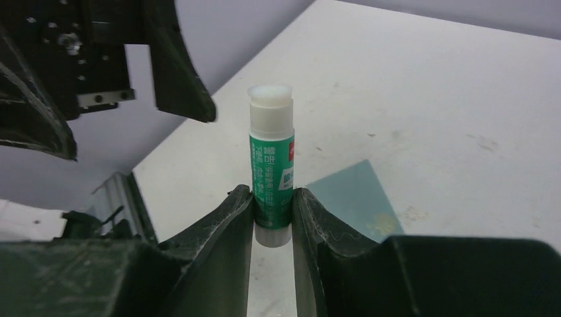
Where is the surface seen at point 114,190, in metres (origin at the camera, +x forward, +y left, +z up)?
(0.731, 0.419, -0.083)

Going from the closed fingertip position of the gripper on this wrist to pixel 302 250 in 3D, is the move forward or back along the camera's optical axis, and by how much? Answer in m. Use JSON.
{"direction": "back", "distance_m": 0.049}

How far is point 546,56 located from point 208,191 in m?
0.60

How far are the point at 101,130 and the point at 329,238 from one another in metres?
0.78

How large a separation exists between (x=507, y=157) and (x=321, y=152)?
0.26 metres

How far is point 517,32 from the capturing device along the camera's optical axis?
1.512 ft

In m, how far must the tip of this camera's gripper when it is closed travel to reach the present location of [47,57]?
0.17

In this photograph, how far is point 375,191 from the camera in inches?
16.62

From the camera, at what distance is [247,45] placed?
803 millimetres

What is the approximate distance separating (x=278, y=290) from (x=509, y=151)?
1.188 feet

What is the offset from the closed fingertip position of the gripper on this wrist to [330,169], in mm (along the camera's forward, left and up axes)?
(330, -90, -1)

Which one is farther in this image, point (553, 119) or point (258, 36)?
point (258, 36)

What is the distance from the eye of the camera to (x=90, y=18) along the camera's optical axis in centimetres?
19.4

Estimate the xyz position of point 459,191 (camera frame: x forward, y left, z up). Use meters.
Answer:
(0.372, -0.236, -0.043)

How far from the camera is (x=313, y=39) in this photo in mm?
710

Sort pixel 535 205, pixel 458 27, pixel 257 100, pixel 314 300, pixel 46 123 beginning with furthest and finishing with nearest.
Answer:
1. pixel 458 27
2. pixel 535 205
3. pixel 46 123
4. pixel 257 100
5. pixel 314 300

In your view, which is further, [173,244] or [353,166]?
[353,166]

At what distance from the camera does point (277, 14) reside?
0.81m

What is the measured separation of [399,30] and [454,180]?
1.180ft

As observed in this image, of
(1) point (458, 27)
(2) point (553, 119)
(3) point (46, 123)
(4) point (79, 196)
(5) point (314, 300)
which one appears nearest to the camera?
(5) point (314, 300)

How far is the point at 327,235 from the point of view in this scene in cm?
8.2

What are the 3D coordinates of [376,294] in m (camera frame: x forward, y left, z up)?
(0.039, -0.013, -0.019)

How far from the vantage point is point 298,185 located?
490 millimetres

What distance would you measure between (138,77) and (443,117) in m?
0.66

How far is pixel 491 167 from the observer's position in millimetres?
369

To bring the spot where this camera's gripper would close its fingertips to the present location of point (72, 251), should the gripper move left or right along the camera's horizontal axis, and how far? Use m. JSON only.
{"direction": "left", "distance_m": 0.021}

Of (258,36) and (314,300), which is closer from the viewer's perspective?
(314,300)
